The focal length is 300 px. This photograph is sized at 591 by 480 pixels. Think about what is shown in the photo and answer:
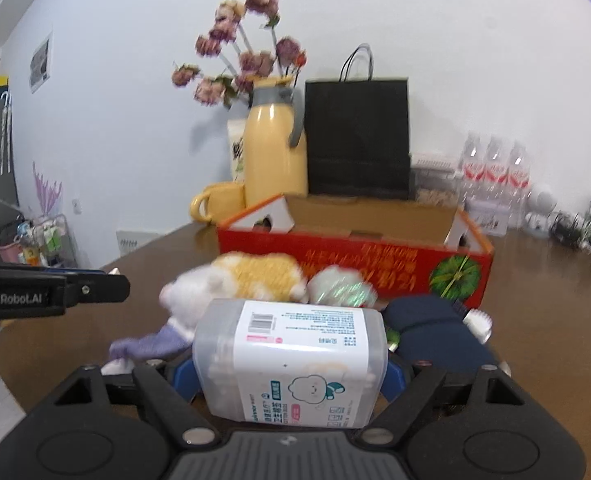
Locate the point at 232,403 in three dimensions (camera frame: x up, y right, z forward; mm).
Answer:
(-65, -26, 108)

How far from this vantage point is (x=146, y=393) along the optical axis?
0.216 ft

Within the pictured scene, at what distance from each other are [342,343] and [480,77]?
2.638ft

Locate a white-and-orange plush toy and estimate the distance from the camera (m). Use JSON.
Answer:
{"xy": [240, 283], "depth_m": 0.276}

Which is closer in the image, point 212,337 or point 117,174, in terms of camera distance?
point 212,337

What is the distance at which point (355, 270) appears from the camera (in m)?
0.329

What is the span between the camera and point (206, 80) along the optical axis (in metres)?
0.635

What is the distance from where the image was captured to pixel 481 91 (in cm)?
59.8

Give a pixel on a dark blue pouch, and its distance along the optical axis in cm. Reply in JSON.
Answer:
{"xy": [436, 332], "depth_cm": 20.6}

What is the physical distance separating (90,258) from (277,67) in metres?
1.443

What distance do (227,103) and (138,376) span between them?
0.736 m

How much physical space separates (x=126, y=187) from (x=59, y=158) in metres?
0.694

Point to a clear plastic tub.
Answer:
[289, 361]

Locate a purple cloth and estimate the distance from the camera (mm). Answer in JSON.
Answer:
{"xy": [146, 344], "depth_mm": 226}

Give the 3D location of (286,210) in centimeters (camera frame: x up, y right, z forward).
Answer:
(5.7, -1.8, 57.2)

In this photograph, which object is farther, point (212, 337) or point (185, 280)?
point (185, 280)

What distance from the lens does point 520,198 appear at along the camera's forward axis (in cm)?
59.5

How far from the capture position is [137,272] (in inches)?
16.74

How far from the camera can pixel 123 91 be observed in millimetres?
1007

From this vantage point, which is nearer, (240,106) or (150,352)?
(150,352)

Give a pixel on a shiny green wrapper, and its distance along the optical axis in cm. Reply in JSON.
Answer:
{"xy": [340, 289], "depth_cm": 26.0}

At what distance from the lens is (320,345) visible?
106 millimetres
